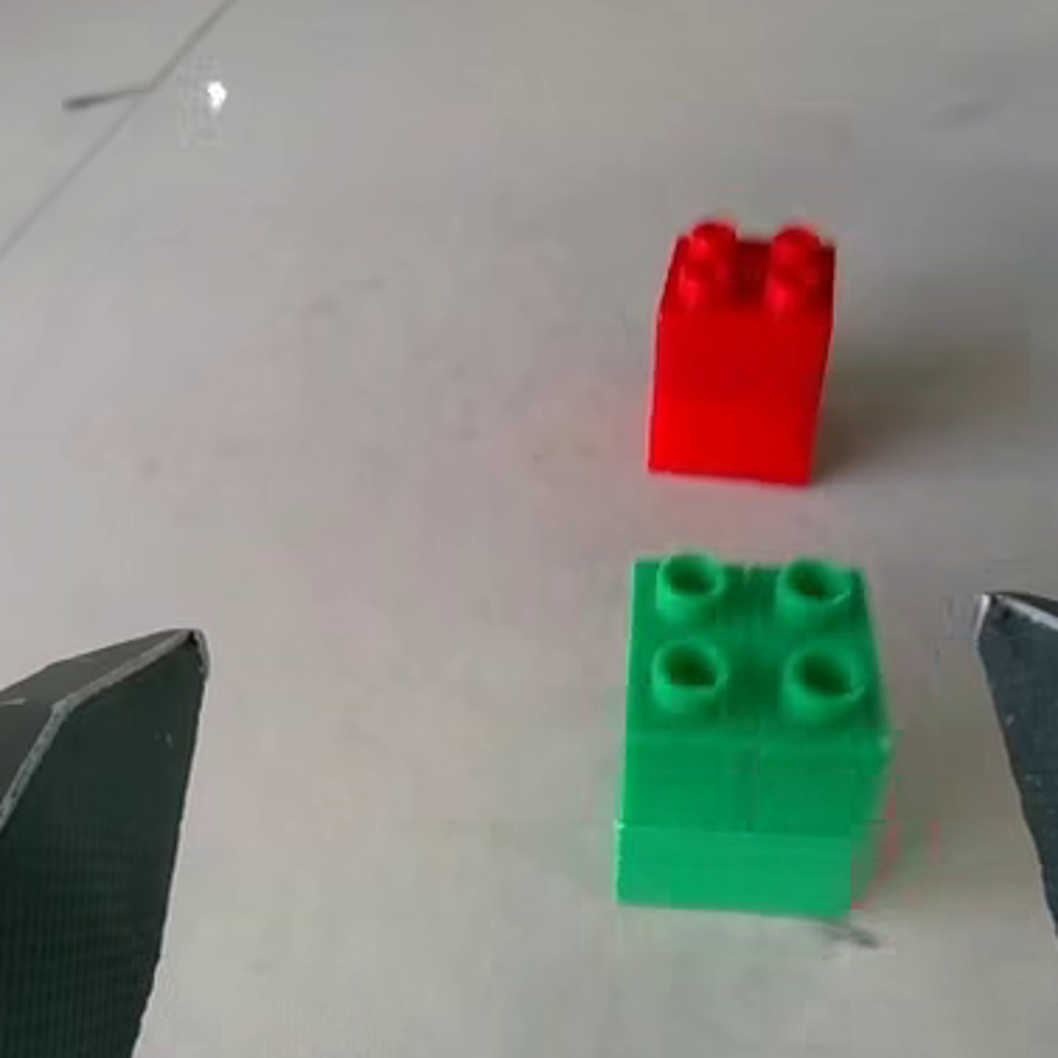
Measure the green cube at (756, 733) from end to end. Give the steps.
Real size ≈ 4.8 cm
Edges: (745, 911), (767, 564)
Size in pixels = √((767 - 745)² + (911 - 564)²) = 348 px
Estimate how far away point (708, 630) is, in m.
0.145
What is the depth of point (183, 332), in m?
0.277
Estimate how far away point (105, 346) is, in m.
0.275
